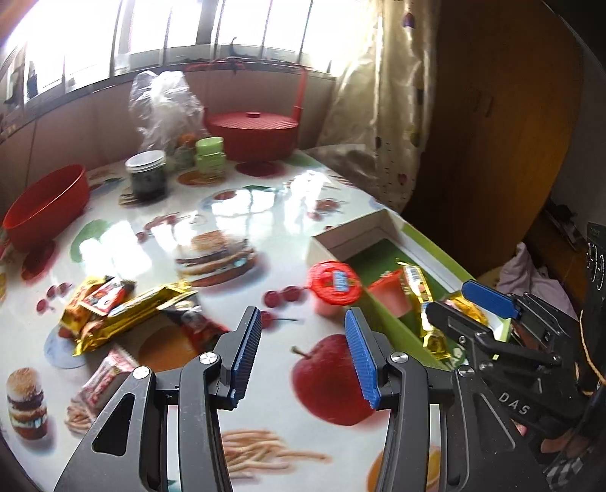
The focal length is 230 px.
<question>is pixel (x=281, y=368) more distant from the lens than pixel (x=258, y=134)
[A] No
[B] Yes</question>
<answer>A</answer>
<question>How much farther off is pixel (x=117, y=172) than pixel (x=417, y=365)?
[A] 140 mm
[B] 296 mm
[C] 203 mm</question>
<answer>B</answer>
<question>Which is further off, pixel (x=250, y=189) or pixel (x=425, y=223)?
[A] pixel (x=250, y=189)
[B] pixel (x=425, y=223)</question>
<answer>B</answer>
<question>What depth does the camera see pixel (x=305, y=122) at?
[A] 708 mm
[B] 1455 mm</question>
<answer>A</answer>
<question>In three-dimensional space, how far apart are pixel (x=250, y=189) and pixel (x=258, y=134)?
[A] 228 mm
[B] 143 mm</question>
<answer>B</answer>
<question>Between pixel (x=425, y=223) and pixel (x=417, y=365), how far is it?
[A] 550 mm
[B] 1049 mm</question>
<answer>B</answer>
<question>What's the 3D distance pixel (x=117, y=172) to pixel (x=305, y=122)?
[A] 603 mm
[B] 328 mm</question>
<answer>A</answer>
